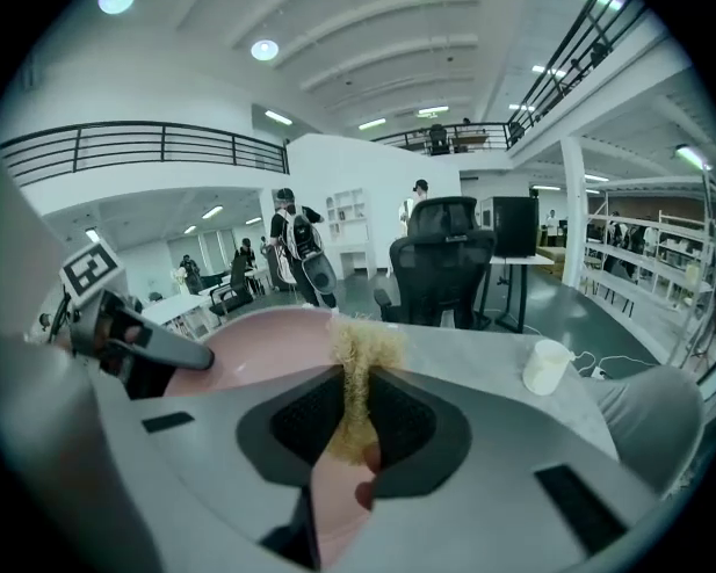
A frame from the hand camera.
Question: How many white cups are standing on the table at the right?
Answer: There is one white cup on the table.

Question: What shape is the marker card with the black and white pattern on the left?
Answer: Square

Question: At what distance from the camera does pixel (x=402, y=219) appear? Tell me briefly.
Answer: Around 128.1 in.

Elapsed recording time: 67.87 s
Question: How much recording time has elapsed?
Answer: The elapsed recording time is 67.87 s.

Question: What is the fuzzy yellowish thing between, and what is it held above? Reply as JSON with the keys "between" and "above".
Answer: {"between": "the gripper's jaws", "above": "the pink plate or dish"}

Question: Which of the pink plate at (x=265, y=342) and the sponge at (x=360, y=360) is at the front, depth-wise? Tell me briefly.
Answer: It looks like the sponge is nearer.

